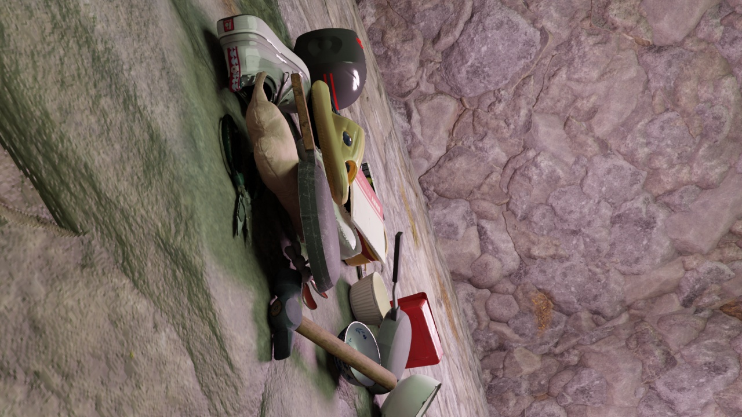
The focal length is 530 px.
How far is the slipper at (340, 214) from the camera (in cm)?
100.0
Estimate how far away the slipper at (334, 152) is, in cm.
112.5
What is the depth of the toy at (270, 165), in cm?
85.3
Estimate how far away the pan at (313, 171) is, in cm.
82.1
